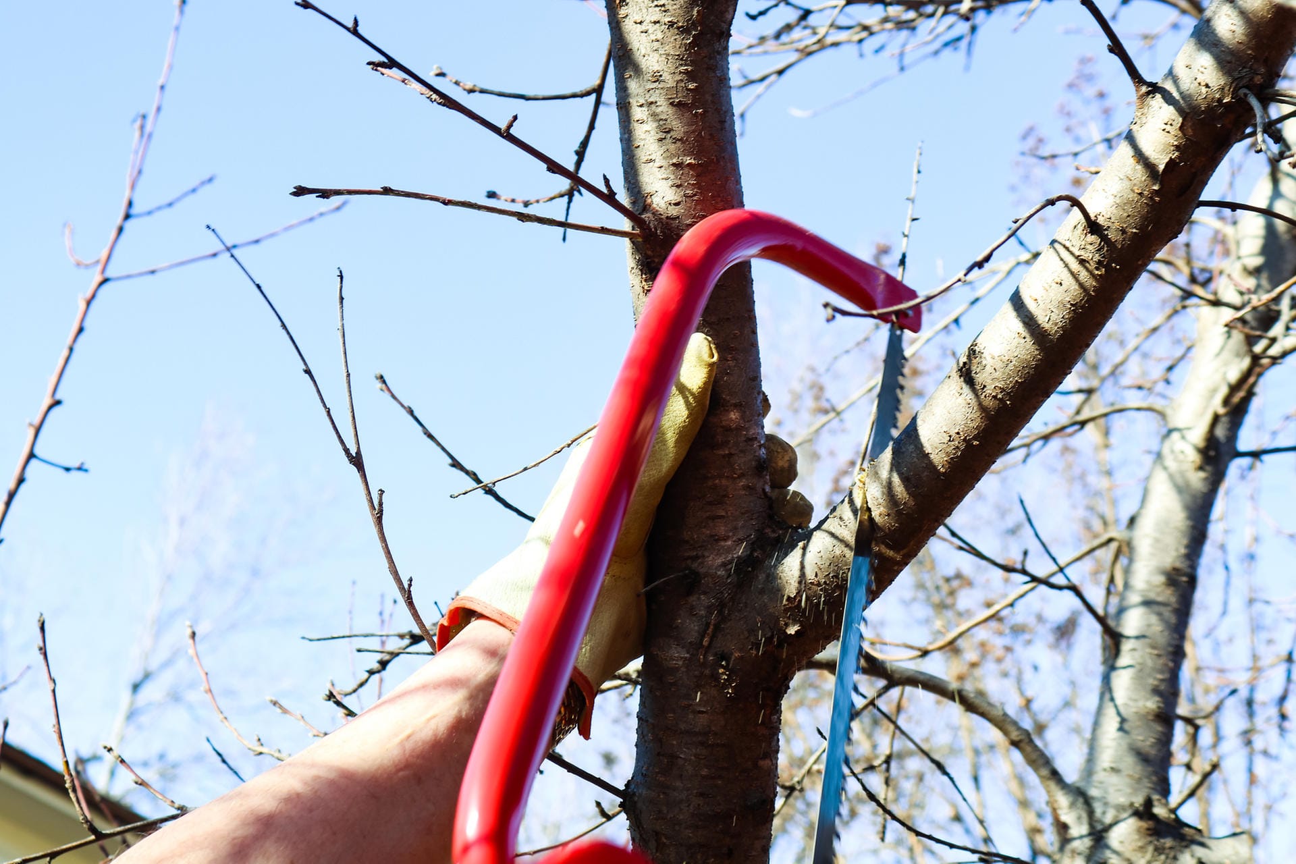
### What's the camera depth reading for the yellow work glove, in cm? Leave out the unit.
68.0

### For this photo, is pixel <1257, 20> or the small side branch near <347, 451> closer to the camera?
pixel <1257, 20>

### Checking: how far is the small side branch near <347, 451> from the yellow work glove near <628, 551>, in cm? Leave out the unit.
18.6

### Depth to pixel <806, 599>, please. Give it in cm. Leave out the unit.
64.6

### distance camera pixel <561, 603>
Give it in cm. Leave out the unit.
52.7

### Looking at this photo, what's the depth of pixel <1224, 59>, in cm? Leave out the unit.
58.0

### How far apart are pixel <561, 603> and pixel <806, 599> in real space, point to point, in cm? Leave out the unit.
16.2

